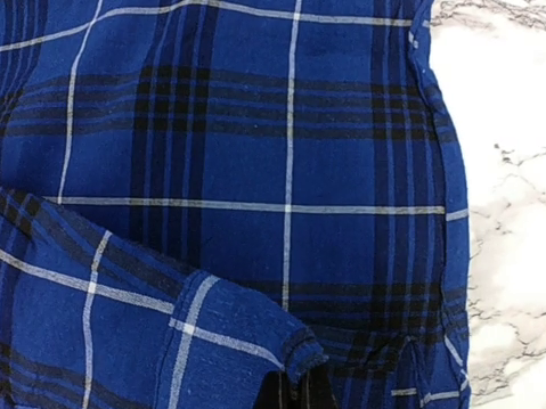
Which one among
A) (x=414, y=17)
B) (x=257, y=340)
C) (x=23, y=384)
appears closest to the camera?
(x=257, y=340)

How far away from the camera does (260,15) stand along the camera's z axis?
19.4 cm

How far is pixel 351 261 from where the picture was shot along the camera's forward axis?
0.191 meters

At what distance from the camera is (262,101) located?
20.0cm

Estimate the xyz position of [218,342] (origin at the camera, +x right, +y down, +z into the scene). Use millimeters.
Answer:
(-17, 43, 118)

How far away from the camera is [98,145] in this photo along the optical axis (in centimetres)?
19.2

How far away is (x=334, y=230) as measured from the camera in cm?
19.4

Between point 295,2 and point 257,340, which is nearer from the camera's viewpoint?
point 257,340

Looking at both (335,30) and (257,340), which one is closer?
(257,340)

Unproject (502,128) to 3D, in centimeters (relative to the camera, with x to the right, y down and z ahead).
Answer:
(13.5, -4.4, 20.2)

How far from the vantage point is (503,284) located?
0.643ft

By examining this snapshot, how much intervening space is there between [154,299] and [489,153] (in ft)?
0.625

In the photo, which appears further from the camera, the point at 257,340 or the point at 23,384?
the point at 23,384

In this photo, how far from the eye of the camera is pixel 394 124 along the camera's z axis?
0.644ft

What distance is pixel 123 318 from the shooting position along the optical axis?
0.138 metres

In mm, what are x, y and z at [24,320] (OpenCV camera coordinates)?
(-114, 54, 151)

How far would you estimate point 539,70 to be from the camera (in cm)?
20.5

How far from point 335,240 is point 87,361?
0.128 meters

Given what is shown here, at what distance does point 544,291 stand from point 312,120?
17.3 centimetres

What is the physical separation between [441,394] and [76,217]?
0.674 feet

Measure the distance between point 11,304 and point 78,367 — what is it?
4.9cm

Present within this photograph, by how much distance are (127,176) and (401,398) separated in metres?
0.185

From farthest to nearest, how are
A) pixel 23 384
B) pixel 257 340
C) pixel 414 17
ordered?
pixel 414 17 → pixel 23 384 → pixel 257 340
